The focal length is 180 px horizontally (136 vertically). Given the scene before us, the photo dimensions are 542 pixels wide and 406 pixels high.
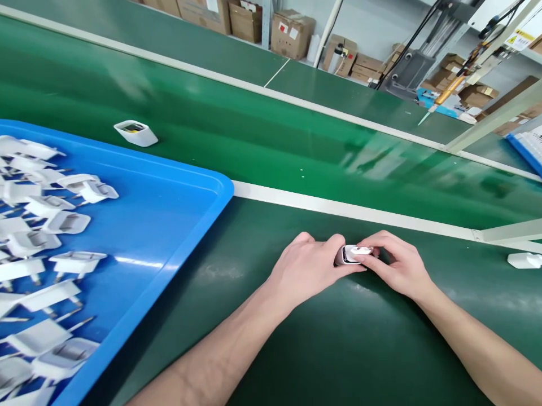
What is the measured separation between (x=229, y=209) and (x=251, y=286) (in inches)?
6.23

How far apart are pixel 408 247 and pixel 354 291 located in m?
0.125

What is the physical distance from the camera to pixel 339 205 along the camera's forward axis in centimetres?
34.7

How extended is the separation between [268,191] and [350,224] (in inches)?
6.95

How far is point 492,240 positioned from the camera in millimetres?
318

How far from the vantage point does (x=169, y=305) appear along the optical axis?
0.889ft

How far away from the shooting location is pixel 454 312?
0.615ft

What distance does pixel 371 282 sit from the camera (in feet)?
0.860

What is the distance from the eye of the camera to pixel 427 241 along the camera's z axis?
1.043ft

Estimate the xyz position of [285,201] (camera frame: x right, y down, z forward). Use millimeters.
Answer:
(27, -3, 348)

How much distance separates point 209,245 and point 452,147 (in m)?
0.823

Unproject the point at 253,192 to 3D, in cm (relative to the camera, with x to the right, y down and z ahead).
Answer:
(-2.8, -2.5, 35.7)

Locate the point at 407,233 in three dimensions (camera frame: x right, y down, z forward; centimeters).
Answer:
(28.3, 8.9, 32.5)

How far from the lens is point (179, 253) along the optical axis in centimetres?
26.5

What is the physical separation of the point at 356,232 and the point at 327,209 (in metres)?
0.084

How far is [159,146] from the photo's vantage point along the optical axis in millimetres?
484

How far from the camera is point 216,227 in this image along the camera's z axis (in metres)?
0.327

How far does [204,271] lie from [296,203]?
0.624 ft
